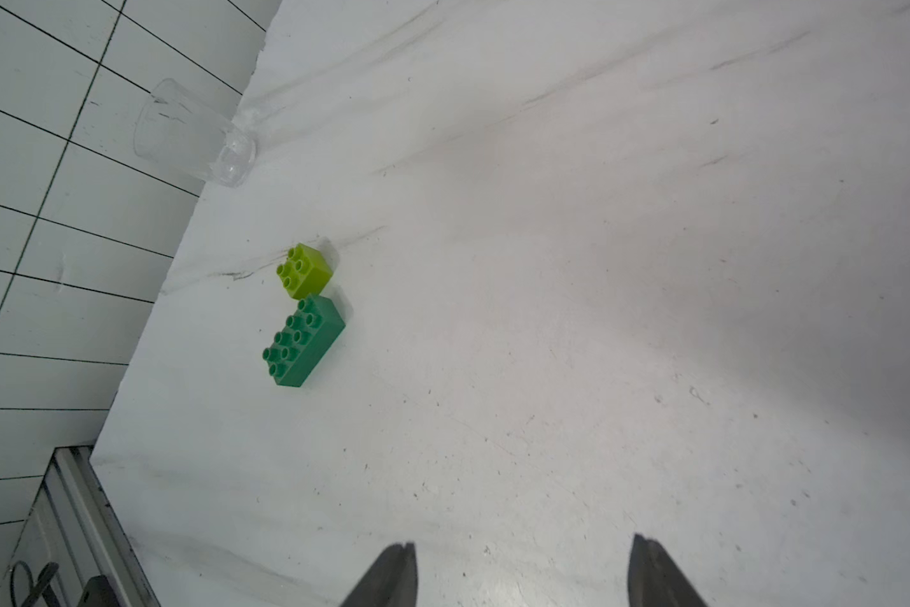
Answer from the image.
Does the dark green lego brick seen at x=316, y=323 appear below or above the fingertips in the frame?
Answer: Above
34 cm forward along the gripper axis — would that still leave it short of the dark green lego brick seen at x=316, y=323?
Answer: Nope
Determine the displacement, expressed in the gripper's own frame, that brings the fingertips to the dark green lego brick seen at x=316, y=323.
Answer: Left by 15.2 cm / down by 5.4 cm / forward by 22.0 cm
